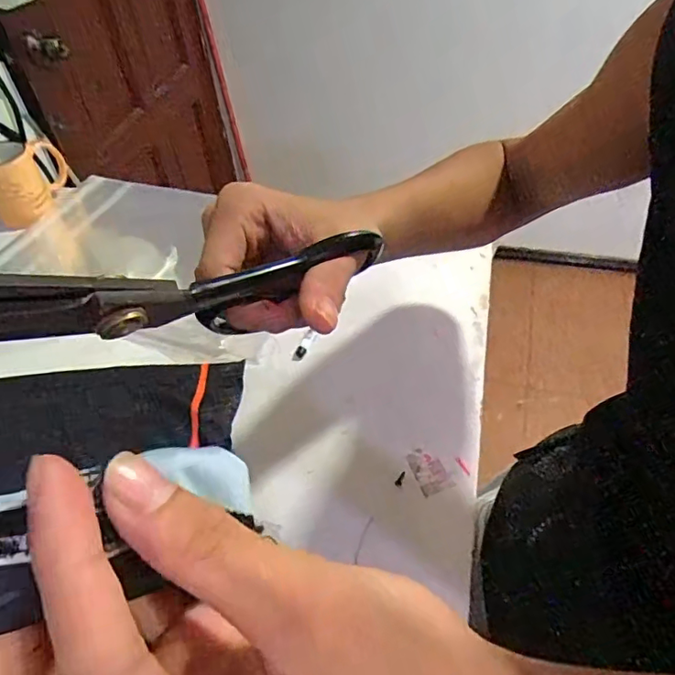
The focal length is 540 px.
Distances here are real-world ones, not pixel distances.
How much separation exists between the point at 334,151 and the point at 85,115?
2.065 ft

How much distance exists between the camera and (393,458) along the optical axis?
467 mm

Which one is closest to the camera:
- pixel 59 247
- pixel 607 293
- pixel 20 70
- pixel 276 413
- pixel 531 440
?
pixel 276 413

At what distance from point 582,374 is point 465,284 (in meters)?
1.22

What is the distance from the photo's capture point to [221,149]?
5.474ft

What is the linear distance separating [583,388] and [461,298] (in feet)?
3.97

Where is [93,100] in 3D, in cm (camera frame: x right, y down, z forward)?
(-57.1, -55.7, 126.3)

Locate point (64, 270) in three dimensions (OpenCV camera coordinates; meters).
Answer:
(-0.390, -0.096, 0.777)

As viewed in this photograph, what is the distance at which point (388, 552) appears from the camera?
1.340ft

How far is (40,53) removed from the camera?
3.494ft

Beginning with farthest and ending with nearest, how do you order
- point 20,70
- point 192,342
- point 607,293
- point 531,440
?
point 607,293 > point 531,440 > point 20,70 > point 192,342

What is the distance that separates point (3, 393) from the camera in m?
0.54

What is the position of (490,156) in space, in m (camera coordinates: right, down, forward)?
(0.118, -0.140, 0.416)

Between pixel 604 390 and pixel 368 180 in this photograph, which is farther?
pixel 604 390

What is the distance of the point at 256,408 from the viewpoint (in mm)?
511

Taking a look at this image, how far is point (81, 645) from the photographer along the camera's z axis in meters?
0.10

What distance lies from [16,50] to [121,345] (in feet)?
2.69

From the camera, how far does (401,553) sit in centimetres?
40.8

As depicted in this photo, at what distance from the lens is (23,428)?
1.698 ft

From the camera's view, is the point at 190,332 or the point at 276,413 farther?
the point at 190,332

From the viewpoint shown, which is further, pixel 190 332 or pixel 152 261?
pixel 152 261

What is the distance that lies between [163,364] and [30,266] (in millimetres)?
330

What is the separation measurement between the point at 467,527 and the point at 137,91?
4.175 feet
